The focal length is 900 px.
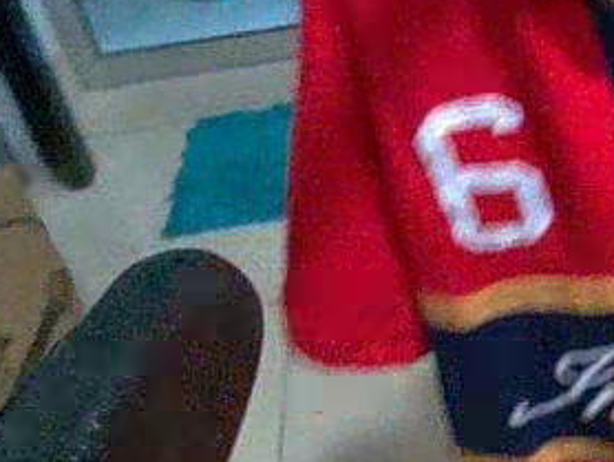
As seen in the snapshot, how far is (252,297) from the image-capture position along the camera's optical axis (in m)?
0.108

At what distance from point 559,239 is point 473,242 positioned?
0.041 metres

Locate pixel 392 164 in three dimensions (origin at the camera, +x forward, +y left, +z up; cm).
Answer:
(40.9, -3.9, 3.0)

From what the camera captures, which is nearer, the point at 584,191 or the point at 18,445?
the point at 18,445

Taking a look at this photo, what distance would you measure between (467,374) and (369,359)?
2.26 inches

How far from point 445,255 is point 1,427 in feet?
1.196

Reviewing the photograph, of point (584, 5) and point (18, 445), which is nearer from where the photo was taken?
point (18, 445)

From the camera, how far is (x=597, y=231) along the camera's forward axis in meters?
0.385

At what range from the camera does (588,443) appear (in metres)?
0.477

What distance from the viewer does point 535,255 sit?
0.412 metres

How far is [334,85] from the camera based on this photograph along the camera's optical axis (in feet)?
1.327

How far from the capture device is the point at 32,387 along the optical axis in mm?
76

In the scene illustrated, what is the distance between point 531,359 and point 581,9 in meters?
0.185

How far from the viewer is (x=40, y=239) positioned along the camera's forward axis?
47.00 inches

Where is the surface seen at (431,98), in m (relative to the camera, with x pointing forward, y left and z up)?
(0.385, -0.054, 0.057)

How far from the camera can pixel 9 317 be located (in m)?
1.108

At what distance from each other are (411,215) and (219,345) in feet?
1.079

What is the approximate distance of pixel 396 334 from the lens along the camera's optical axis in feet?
1.584

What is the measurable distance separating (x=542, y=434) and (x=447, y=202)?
155 mm

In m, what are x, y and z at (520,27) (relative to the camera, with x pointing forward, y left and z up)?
(0.351, -0.085, 0.081)
